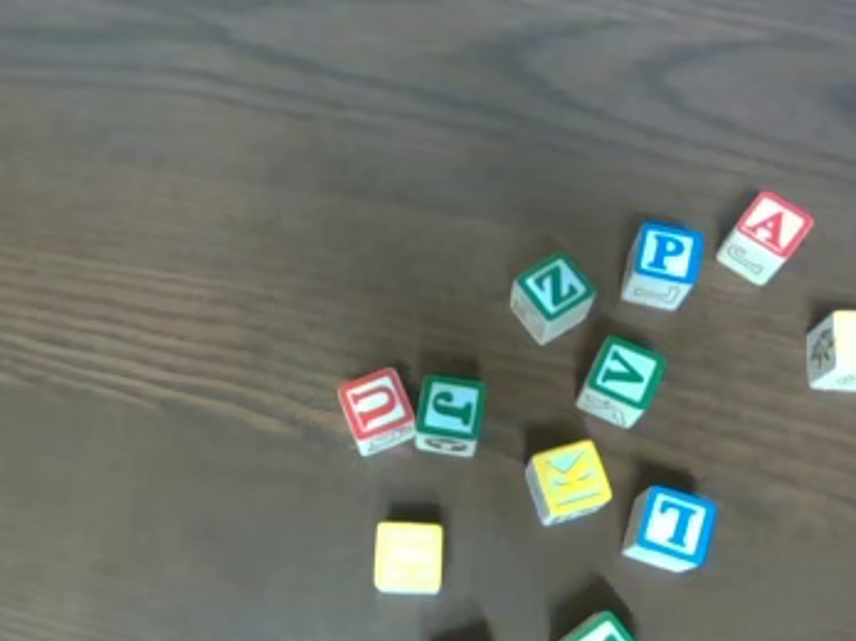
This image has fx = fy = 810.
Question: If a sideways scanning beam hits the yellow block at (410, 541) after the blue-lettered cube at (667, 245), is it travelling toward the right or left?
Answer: left

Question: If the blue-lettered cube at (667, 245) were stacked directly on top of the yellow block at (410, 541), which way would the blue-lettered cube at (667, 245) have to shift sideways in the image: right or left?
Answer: left

